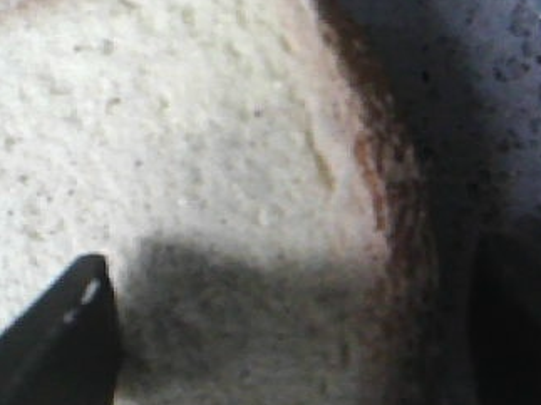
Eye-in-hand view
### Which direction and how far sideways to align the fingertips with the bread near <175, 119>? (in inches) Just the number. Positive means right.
-0.8

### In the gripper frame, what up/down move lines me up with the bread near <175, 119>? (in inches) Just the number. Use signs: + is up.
0.8

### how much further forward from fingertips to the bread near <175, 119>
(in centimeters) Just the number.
2.1

